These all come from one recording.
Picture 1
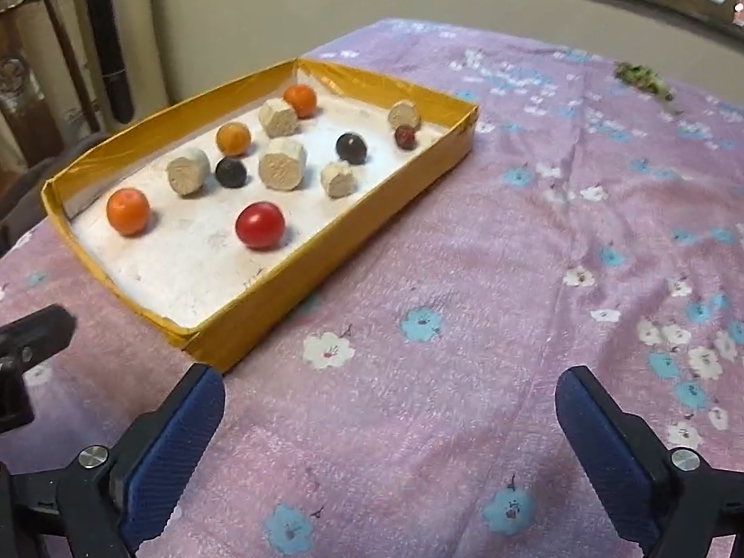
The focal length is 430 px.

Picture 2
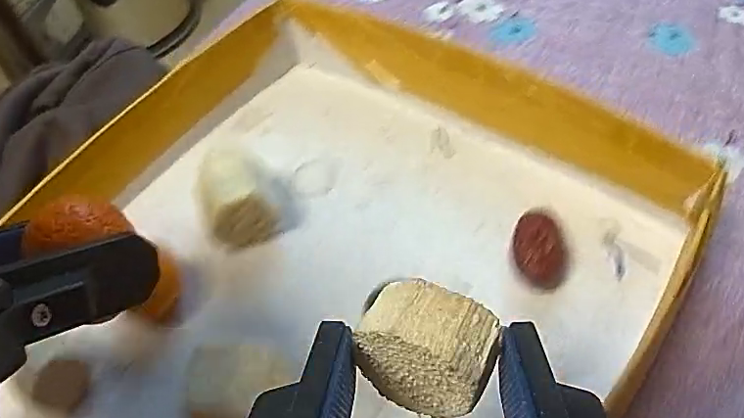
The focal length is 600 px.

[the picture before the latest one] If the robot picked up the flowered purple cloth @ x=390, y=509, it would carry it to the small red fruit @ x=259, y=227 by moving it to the left in the frame.
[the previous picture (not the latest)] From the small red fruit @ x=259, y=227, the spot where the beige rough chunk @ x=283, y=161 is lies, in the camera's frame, 0.002 meters to the right, 0.051 meters up and 0.049 meters forward.
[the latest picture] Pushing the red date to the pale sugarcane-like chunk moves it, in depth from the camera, closer
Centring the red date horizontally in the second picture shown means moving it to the left.
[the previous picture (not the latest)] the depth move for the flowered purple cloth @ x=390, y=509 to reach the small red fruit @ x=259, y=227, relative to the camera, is farther
